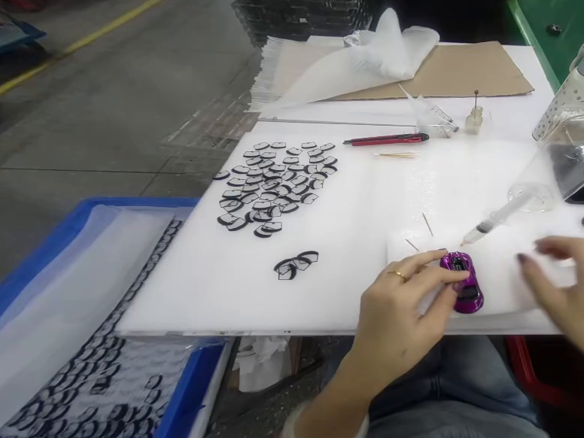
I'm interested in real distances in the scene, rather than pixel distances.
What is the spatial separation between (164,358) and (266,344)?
0.285 m

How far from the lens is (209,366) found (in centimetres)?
50.5

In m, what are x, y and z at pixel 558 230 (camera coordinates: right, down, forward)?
(0.310, 0.015, 0.190)

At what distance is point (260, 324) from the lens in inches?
12.04

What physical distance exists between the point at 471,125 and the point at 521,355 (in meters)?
0.889

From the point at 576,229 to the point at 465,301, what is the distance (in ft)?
0.701

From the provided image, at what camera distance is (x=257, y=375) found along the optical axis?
755 mm

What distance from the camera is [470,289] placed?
16.9 cm

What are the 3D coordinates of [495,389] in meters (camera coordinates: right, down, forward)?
(0.261, 0.334, 0.242)

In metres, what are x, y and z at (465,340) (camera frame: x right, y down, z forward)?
(0.264, 0.280, 0.319)

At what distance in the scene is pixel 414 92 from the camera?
47.2cm

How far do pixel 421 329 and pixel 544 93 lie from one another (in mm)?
671

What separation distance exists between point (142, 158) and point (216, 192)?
6.156ft

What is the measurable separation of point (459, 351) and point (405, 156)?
1.430ft

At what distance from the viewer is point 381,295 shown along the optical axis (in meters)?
0.169

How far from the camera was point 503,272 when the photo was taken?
18.0 cm

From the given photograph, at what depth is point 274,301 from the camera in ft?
0.999

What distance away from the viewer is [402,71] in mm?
487
